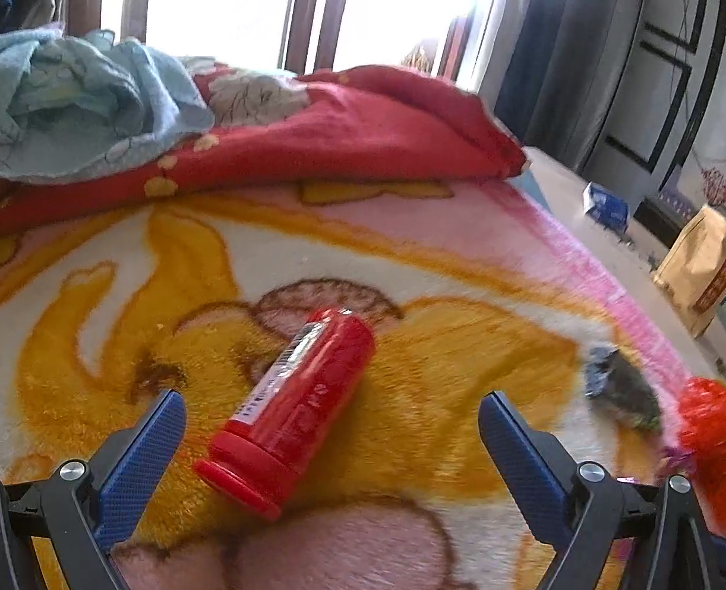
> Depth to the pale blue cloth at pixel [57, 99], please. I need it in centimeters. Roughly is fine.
18 centimeters.
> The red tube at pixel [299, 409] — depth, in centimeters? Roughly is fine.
12 centimeters.
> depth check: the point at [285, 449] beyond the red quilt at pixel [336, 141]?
No.
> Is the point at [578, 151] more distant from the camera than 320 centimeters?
No.
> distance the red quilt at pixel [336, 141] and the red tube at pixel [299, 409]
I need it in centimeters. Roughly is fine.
25 centimeters.
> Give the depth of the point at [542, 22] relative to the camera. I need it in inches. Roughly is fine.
51 inches.
